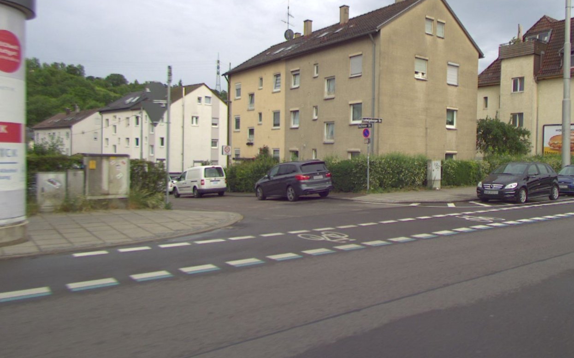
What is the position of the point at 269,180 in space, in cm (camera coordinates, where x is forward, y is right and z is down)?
(2049, -75, 4)

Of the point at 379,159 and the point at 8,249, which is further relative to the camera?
the point at 379,159

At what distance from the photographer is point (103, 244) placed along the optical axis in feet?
28.0

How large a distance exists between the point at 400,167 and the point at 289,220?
9724 millimetres

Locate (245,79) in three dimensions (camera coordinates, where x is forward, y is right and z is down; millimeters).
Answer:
(38127, -3384, -7939)

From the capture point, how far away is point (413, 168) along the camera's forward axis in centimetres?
2094

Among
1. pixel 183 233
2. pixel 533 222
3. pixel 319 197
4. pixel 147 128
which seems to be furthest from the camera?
pixel 147 128

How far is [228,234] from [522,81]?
3782 cm

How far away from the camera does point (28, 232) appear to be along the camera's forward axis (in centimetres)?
940

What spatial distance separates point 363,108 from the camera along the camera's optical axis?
25.5 meters

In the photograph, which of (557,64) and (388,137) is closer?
(388,137)

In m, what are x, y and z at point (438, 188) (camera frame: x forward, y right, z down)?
(21.33, 7.24, 0.46)

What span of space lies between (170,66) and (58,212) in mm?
5004

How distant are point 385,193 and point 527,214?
6.90m

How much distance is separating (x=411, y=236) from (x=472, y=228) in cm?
188

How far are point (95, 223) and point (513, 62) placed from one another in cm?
4073

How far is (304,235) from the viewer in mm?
9396

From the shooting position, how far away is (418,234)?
9.40m

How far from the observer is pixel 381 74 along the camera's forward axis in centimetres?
2443

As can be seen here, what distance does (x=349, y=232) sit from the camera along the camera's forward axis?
9761mm

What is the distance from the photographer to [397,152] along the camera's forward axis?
21022 mm

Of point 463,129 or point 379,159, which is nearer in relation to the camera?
point 379,159

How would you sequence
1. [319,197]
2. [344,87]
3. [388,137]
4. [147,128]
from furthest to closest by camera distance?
1. [147,128]
2. [344,87]
3. [388,137]
4. [319,197]
